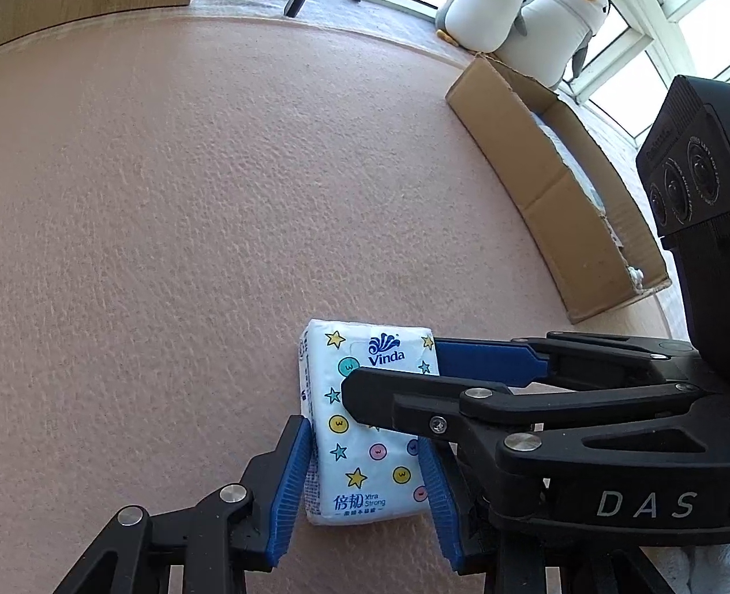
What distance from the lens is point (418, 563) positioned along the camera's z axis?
12.4 centimetres

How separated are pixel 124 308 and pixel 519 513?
0.150 metres

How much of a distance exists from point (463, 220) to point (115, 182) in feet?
0.704

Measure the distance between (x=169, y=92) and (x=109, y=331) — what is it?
0.166 m

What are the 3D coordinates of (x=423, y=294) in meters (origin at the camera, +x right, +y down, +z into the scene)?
(0.032, -0.001, 0.190)

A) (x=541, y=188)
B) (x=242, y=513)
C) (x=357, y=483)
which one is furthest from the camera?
(x=541, y=188)

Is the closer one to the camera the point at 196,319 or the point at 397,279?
the point at 196,319

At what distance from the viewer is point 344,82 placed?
0.848 ft

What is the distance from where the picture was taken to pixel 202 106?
186 mm

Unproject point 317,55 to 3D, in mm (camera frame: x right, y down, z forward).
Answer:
(-42, -219, 265)

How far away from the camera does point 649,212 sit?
0.638 metres

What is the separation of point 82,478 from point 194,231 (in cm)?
11.7

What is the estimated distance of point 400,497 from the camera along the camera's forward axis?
110 millimetres

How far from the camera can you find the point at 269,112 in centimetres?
20.5

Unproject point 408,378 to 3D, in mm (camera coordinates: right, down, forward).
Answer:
(13, 23, 100)

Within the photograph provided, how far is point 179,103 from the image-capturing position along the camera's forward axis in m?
0.180

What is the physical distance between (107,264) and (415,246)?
0.162 m

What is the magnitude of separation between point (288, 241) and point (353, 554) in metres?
0.144

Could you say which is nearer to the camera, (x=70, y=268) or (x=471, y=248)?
(x=70, y=268)

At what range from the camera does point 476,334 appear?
0.195m

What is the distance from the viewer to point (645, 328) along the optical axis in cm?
33.0

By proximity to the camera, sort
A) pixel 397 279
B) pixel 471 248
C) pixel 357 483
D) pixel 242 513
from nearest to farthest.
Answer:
pixel 242 513 → pixel 357 483 → pixel 397 279 → pixel 471 248

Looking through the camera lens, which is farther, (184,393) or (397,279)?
(397,279)
